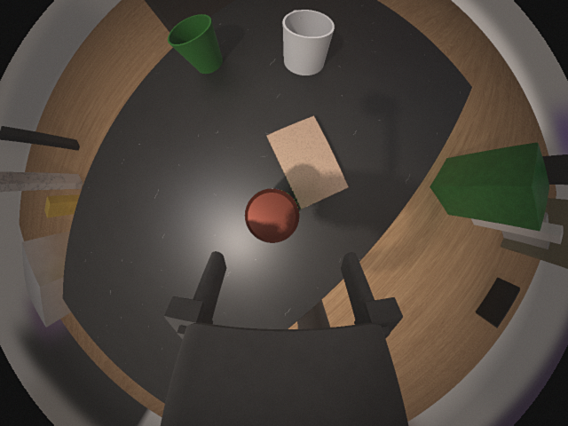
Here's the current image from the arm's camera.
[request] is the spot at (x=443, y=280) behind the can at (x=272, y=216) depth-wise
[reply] yes
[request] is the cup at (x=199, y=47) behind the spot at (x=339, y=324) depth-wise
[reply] no
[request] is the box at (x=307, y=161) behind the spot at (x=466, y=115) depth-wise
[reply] no
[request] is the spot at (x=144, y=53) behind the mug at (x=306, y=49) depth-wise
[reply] yes
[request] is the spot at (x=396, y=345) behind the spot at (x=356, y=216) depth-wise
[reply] yes
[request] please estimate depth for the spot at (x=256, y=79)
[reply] 29.4 centimeters from the camera.
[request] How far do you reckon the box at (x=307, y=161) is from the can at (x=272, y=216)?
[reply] Just about 13.6 centimeters.
